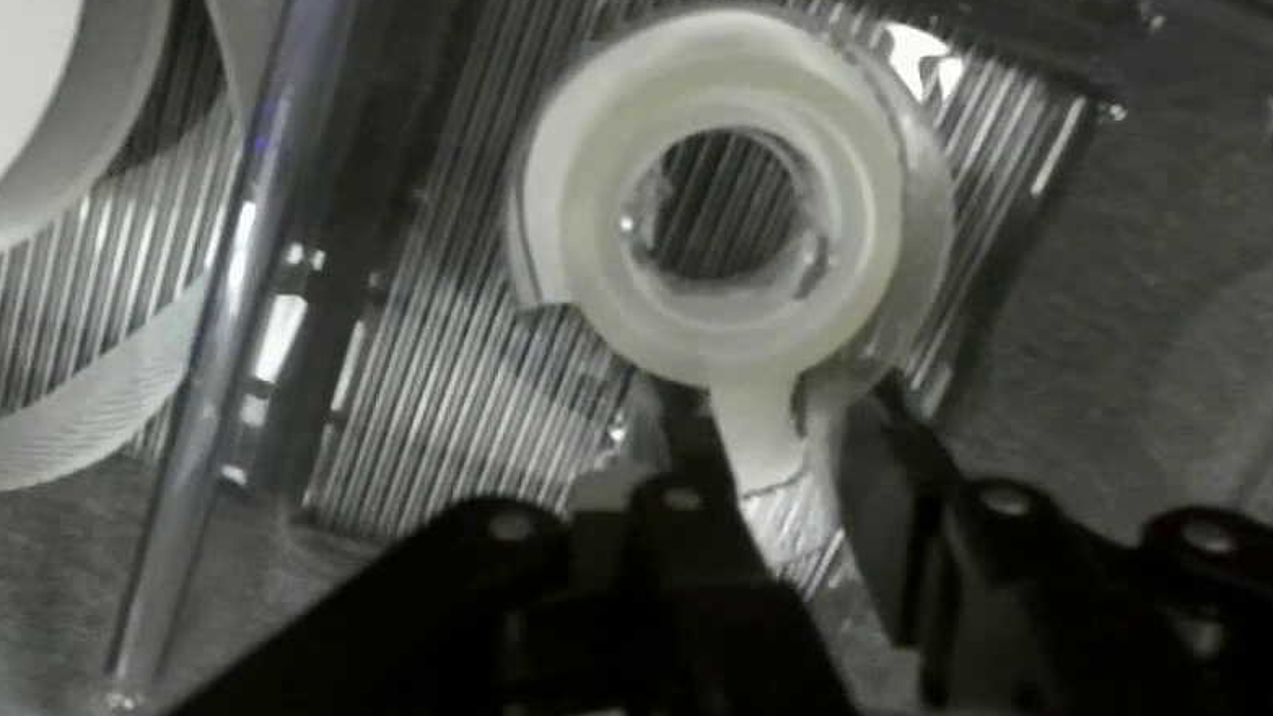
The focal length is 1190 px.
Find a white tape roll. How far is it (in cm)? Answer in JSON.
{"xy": [723, 69], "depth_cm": 15.1}
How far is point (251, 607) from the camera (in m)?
0.20
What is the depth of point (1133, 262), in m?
0.18
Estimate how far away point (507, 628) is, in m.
0.11
